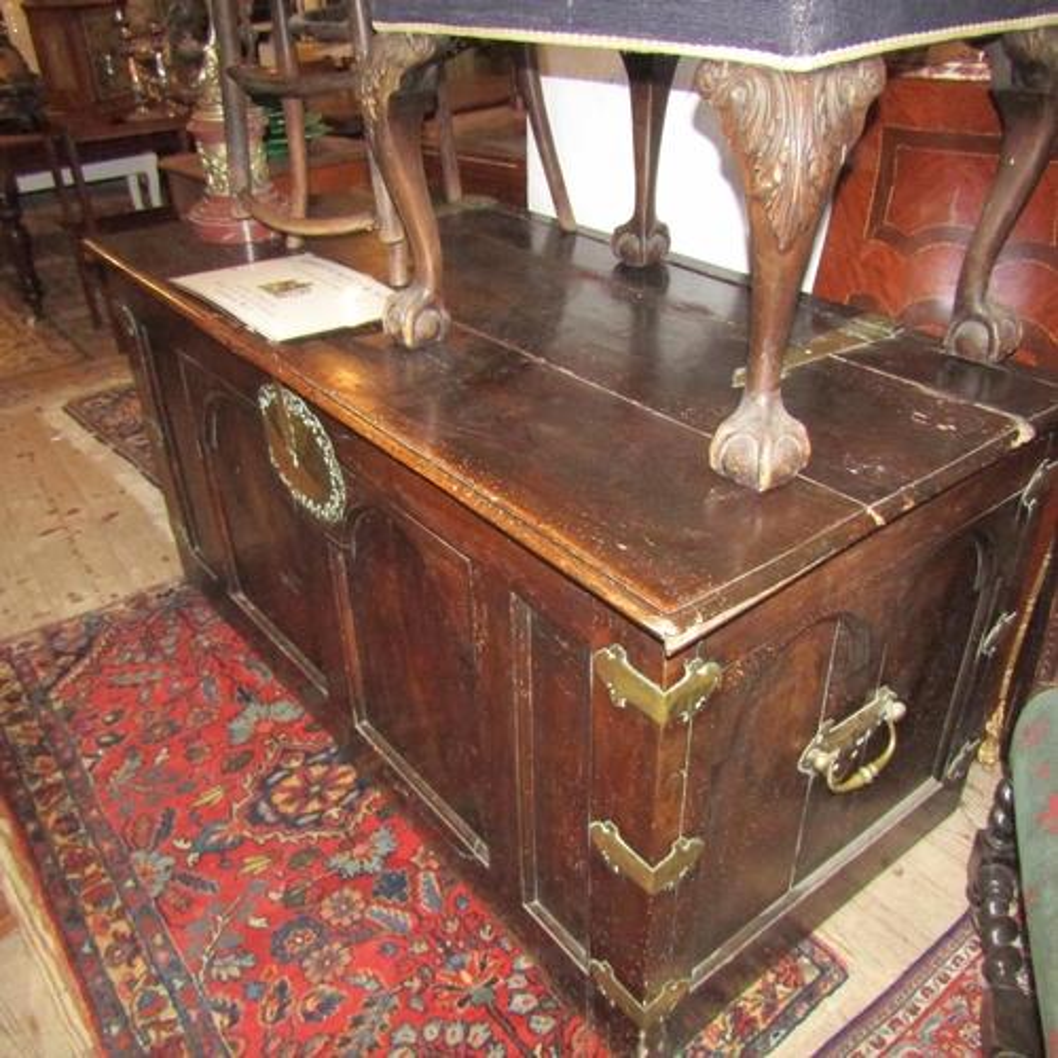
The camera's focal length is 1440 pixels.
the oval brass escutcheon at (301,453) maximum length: 0.6 ft
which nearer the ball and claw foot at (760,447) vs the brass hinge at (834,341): the ball and claw foot
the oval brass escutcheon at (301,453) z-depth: 5.3 ft
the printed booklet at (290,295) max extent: 0.8 ft
